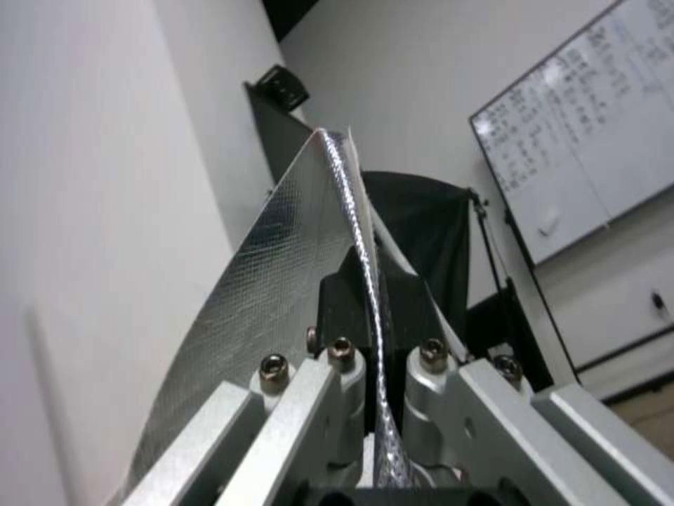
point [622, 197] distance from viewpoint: 2023 millimeters
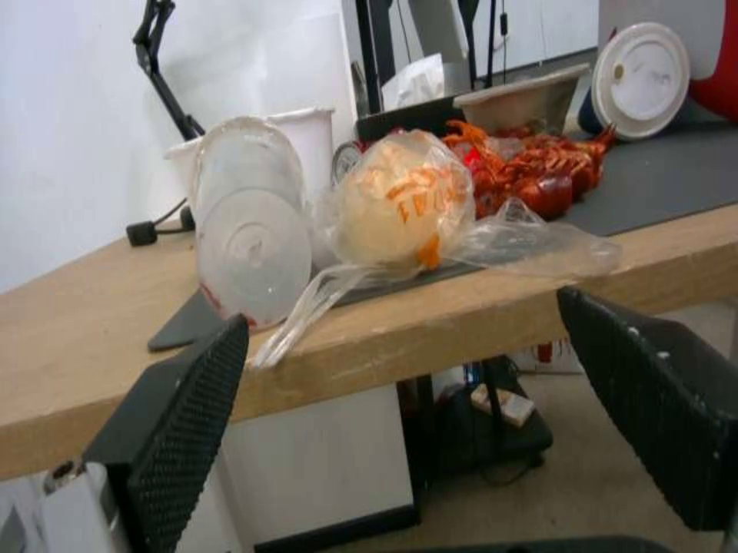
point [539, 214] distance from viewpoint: 235 millimeters
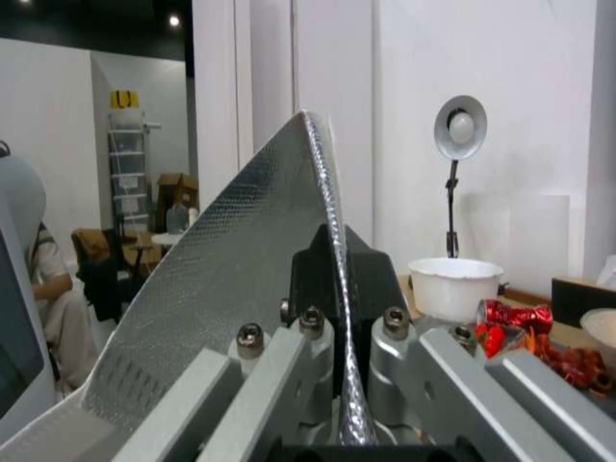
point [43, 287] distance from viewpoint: 1465 millimeters
